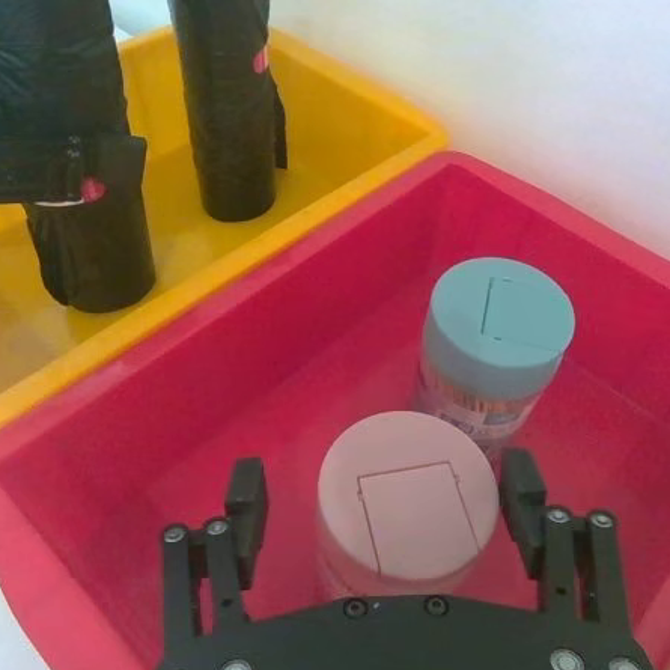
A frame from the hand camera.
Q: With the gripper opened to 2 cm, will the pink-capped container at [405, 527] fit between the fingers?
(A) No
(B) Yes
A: A
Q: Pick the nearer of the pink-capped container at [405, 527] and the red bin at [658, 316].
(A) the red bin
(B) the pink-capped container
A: B
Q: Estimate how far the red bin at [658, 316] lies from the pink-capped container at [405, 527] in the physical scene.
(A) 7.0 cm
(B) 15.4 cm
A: B
